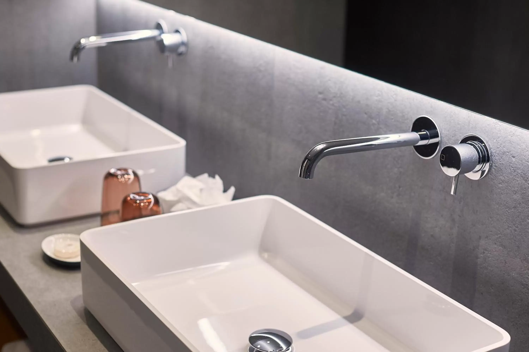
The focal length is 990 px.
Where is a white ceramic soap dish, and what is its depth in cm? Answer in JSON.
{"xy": [62, 249], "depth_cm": 169.5}
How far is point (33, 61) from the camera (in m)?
2.396
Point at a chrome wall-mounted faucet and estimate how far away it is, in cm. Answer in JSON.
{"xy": [413, 138], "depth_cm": 147.9}
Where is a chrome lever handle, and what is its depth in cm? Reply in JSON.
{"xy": [465, 160], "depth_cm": 142.4}
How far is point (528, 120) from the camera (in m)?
1.335
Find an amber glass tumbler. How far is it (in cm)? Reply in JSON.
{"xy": [117, 193], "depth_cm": 179.1}
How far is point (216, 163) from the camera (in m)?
2.025
